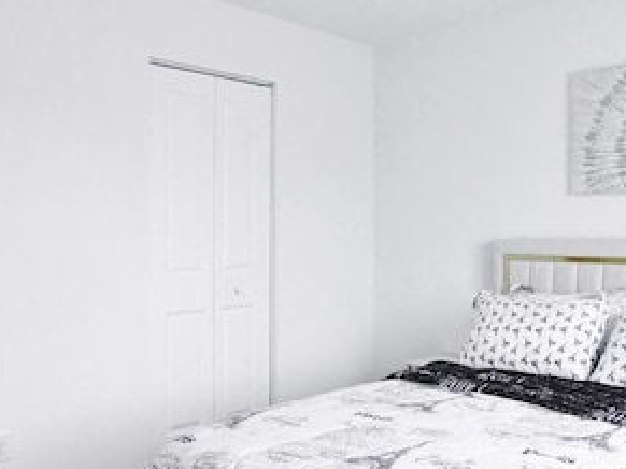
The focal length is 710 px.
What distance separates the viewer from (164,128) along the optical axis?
3637mm

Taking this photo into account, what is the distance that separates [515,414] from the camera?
2408 mm

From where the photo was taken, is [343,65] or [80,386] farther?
[343,65]

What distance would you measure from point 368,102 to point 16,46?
2138mm

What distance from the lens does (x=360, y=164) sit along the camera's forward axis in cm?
447

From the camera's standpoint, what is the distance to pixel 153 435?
11.7 feet

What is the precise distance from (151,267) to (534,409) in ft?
6.54

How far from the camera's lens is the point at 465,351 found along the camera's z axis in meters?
3.20

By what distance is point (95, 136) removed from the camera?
131 inches

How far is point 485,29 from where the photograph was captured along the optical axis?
3.84 m

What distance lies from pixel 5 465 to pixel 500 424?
2.06 meters

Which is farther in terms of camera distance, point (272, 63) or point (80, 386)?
point (272, 63)

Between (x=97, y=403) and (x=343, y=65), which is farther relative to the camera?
(x=343, y=65)

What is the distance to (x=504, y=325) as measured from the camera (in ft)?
10.1

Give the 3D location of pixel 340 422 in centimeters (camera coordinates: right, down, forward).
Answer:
(10, 62, 234)

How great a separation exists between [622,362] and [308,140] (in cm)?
226

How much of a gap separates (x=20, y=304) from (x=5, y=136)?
0.70 metres

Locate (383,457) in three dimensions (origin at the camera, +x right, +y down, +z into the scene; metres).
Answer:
(0.20, 0.62, 1.98)

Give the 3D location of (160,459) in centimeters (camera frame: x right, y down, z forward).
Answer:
(-45, 68, 220)

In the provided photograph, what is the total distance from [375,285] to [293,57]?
4.94ft

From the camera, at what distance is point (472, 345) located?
125 inches
